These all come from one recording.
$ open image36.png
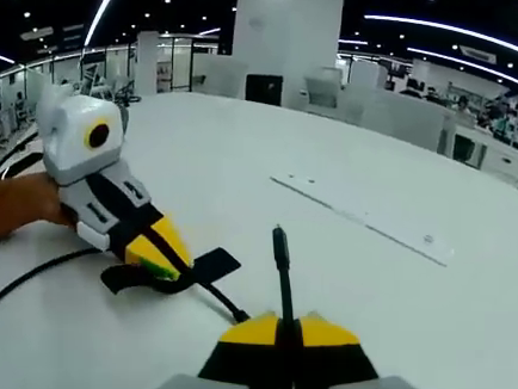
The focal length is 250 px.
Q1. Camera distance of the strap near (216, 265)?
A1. 23.0 cm

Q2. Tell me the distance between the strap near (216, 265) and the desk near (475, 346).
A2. 25.7 cm

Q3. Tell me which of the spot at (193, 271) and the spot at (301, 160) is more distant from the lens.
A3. The spot at (301, 160)

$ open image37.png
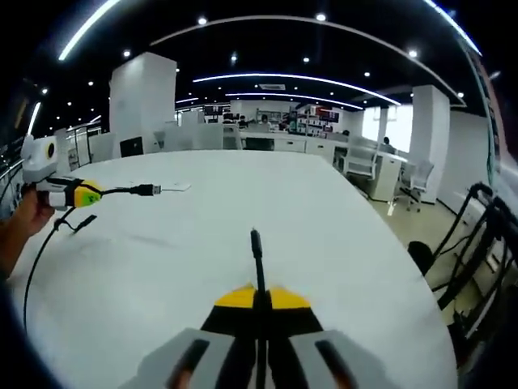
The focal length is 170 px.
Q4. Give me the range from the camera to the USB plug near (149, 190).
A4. 19.1 cm

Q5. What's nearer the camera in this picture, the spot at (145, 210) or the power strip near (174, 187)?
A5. The spot at (145, 210)

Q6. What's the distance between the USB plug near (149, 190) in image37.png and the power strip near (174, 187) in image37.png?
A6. 21.2 cm

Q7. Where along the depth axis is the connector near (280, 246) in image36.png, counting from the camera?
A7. 14.8 cm

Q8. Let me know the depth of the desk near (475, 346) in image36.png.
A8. 12.4 cm

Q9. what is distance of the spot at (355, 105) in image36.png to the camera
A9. 96.2 cm

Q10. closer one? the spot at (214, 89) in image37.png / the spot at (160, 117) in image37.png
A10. The spot at (160, 117) in image37.png

